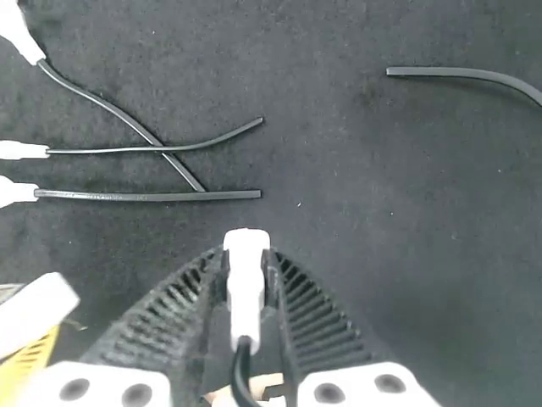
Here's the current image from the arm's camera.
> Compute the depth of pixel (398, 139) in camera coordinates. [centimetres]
22.4 centimetres.
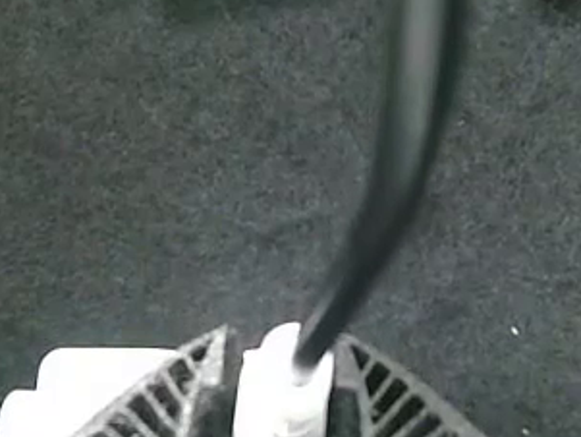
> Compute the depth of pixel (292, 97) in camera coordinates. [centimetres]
16.3 centimetres.
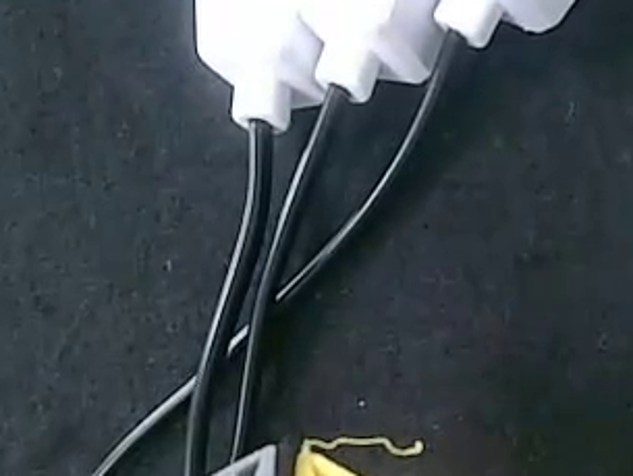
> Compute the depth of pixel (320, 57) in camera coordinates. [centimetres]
17.5 centimetres.
